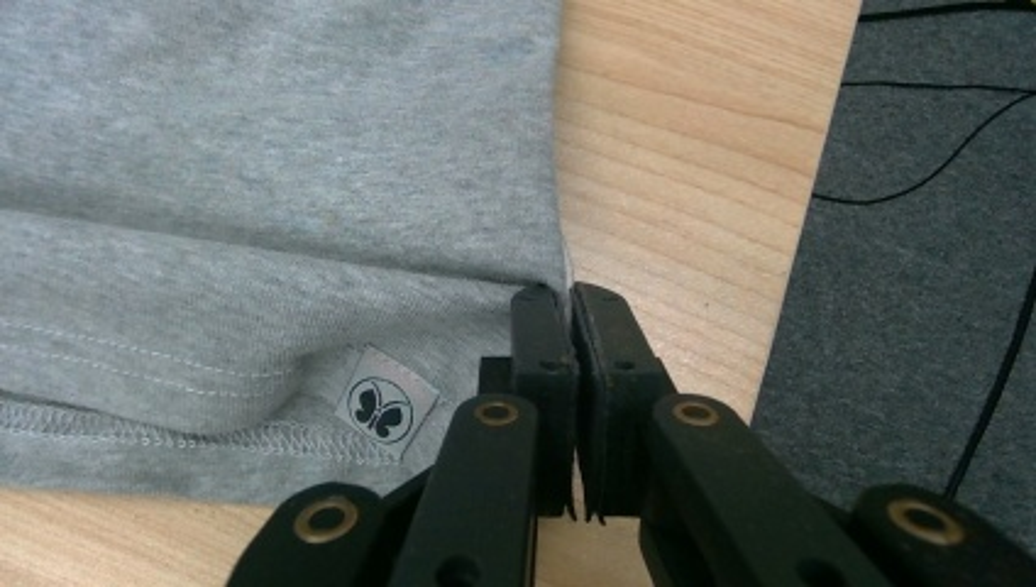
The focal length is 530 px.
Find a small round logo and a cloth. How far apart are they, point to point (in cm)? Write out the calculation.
Small round logo: at (379, 402), depth ≈ 11.2 cm
Cloth: at (279, 201), depth ≈ 12.7 cm
Gap across the image ≈ 5.3 cm
Depth gap = 12.7 - 11.2 = 1.5 cm
Distance = sqrt(gap across the image^2 + depth gap^2) = sqrt(5.3^2 + 1.5^2) = 5.5 cm
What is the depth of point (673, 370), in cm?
13.9
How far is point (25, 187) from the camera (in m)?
0.125
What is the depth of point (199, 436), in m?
0.109
